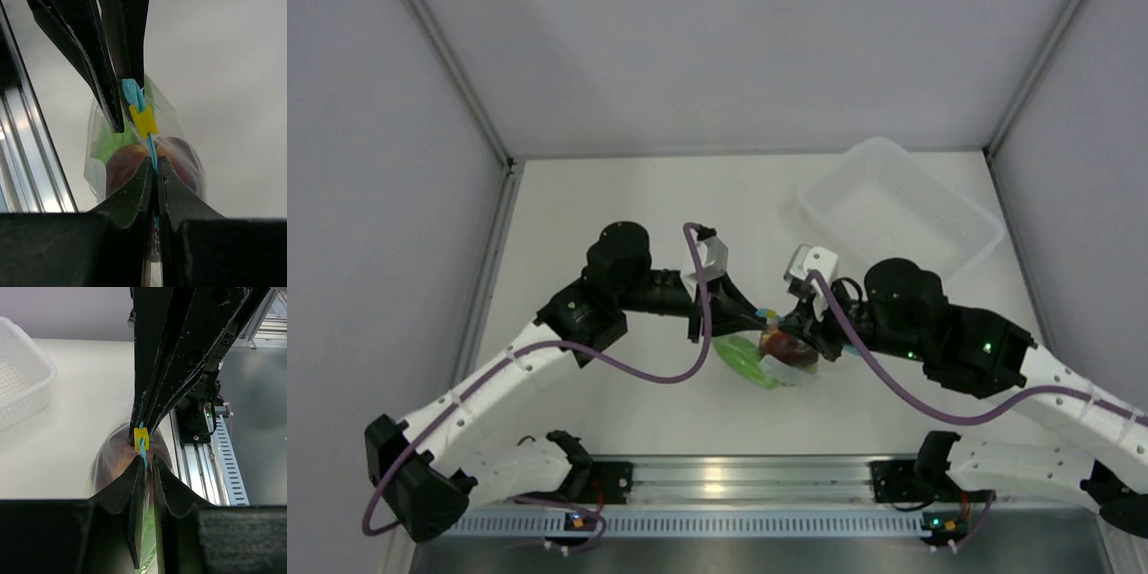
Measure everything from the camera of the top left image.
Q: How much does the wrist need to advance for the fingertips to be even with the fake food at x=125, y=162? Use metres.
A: 0.008 m
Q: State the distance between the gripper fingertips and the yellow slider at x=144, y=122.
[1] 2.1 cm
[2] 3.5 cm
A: [2] 3.5 cm
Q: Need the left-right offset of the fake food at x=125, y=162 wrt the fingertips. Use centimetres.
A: 1.9 cm left
